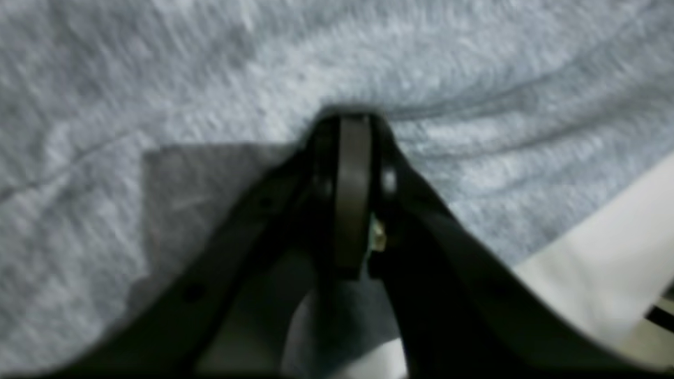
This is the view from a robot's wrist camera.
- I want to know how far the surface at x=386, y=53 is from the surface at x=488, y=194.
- 2.2 inches
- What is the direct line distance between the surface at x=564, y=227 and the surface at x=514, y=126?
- 1.6 inches
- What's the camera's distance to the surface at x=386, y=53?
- 4.2 inches
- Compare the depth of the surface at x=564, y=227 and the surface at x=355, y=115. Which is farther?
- The surface at x=564, y=227
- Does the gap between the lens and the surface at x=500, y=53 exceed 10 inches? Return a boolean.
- False
